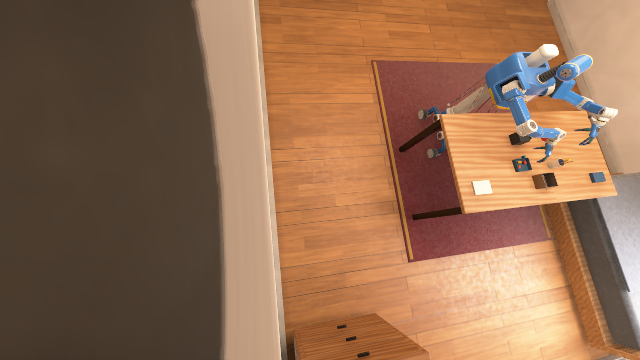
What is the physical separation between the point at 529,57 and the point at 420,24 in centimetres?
189.2

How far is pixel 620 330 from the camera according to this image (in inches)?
95.90

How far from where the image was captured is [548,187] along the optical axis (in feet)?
6.654

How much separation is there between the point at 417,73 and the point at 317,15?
1440 mm

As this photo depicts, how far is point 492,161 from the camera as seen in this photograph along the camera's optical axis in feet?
6.794

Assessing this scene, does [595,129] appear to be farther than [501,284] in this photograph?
No

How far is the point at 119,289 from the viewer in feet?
0.598

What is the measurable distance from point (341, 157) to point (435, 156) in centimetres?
109.2

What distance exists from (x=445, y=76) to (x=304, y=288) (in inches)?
121.01

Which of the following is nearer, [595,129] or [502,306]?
[595,129]

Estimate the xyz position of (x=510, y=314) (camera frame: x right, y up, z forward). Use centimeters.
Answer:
(202.9, -143.3, 261.8)

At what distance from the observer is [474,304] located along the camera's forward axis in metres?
2.569

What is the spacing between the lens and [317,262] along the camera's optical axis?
2372 millimetres

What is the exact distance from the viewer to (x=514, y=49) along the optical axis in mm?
3554

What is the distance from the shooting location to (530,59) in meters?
1.854

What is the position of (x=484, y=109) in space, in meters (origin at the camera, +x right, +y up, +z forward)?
(2.126, 0.911, 3.176)

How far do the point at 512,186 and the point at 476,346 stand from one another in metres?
1.675

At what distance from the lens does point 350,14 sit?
314.0cm

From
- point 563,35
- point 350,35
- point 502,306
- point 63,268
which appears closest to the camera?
point 63,268

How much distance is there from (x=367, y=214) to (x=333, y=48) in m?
2.020

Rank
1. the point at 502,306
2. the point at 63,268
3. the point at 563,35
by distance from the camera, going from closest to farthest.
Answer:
the point at 63,268
the point at 502,306
the point at 563,35

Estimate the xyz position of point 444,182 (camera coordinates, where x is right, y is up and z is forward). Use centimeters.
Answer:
(142.8, -2.9, 281.9)

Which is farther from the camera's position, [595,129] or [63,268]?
[595,129]
